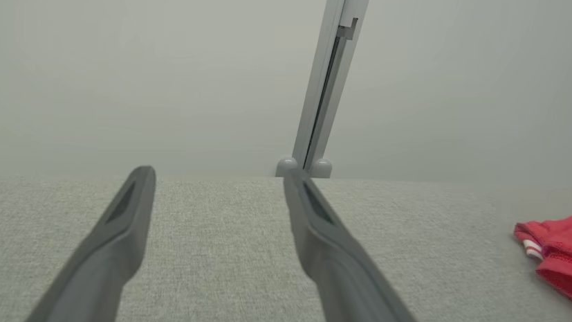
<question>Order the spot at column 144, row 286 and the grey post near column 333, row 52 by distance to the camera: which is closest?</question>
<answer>the spot at column 144, row 286</answer>
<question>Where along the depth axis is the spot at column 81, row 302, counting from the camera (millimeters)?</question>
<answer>about 58 mm</answer>
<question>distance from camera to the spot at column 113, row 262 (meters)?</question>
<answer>about 0.069 m</answer>
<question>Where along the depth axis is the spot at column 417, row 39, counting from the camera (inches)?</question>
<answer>about 24.2 in</answer>
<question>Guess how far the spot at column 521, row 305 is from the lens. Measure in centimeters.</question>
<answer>about 23.8 cm</answer>
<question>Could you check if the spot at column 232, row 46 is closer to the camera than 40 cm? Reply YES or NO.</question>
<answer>NO</answer>
